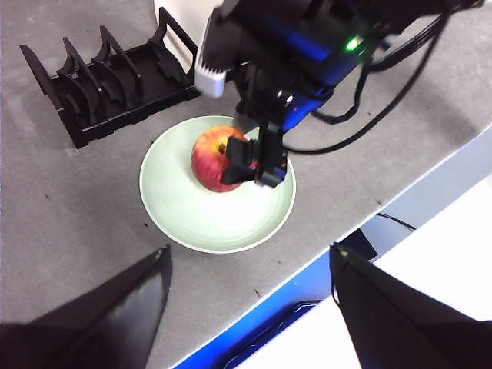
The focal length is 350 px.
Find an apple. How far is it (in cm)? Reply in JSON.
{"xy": [216, 157], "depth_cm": 40.6}
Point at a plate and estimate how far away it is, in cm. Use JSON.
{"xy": [199, 223], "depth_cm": 43.6}
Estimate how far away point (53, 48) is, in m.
0.535
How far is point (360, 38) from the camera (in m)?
0.251
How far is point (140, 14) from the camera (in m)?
0.599
